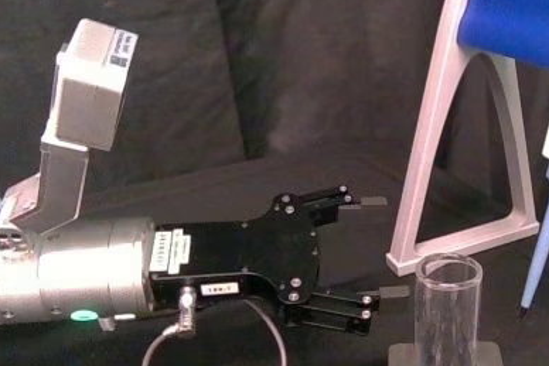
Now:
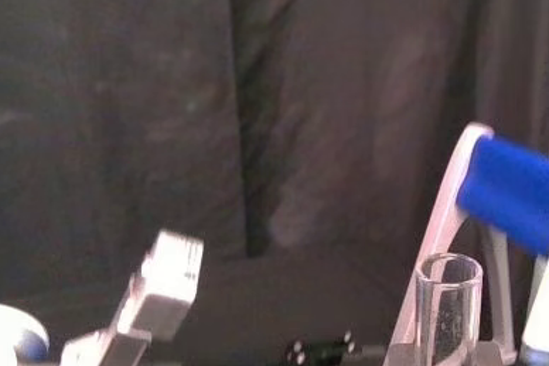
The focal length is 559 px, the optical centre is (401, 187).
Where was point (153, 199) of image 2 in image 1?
[136, 99]
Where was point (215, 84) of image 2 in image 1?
out of view
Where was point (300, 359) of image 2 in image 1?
[290, 210]
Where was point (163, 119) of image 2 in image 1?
[133, 5]
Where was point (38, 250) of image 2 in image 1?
[21, 160]
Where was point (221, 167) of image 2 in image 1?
[205, 59]
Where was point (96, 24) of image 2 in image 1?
out of view
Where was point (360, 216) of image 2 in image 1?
[363, 110]
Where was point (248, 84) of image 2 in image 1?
out of view
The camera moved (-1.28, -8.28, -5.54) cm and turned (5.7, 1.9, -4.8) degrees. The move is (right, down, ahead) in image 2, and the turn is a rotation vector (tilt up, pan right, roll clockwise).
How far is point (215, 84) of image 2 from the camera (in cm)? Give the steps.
Match in image 1: out of view, so can't triangulate
Estimated depth ≈ 70.2 cm
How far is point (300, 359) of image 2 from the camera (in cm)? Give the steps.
Match in image 1: (290, 210)
Lens distortion: small
With the camera's turn undone = (290, 210) rotated by (-5.7, -1.9, 4.8) degrees = (266, 256)
Disparity in y = 256 - 359 = -103 px
Pixels from centre = 256 - 187 = 69 px
Depth = (focal length × move down - pixels from centre × move ahead) / disparity = (559 × (-8.28) - 69 × (-5.54)) / (-103) = (-4628.52 - (-382.26)) / (-103) = -4246.26 / (-103) = 41.2 cm
